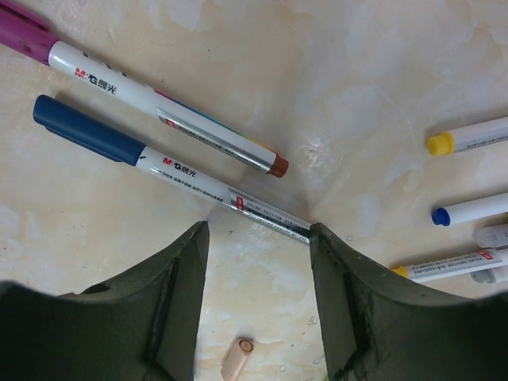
- breadth of the pen barrel near 64,121: 1.1 cm.
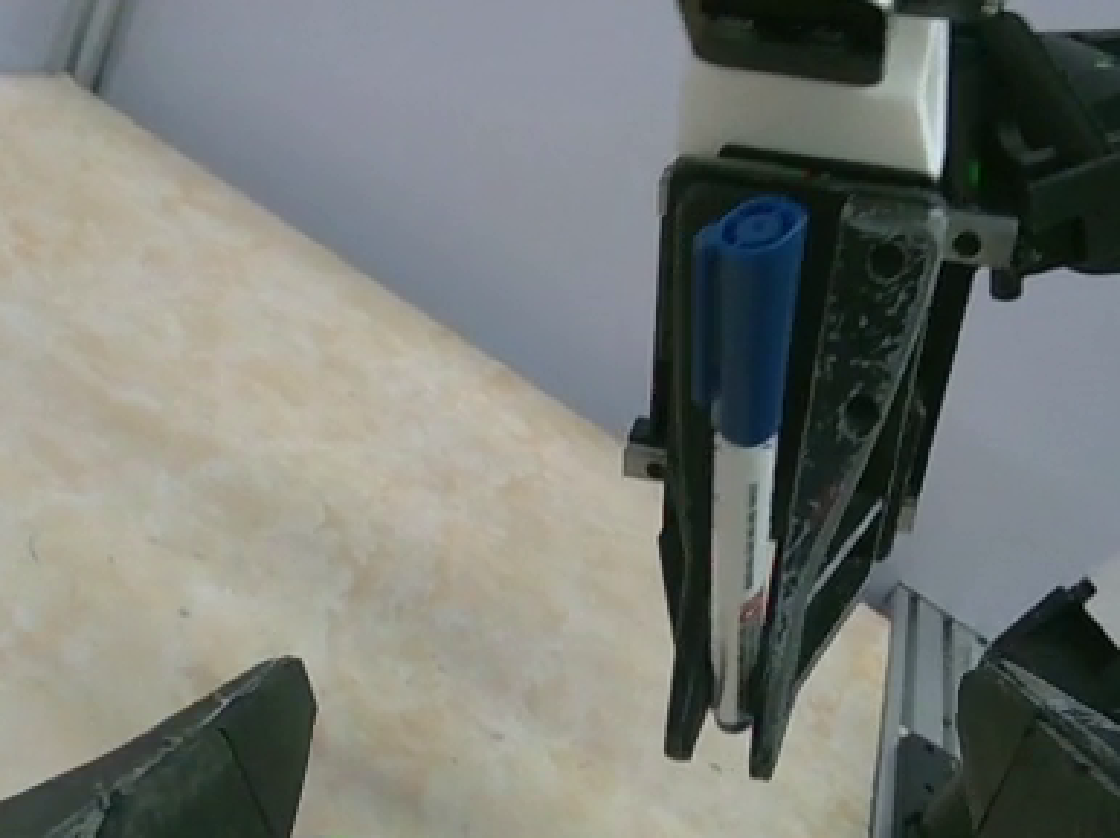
- breadth of the blue cap near 747,256: 1.5 cm.
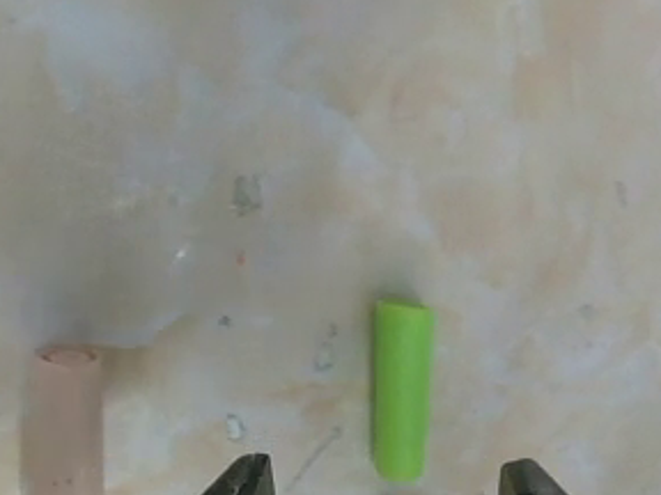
- breadth of the green cap: 1.3 cm.
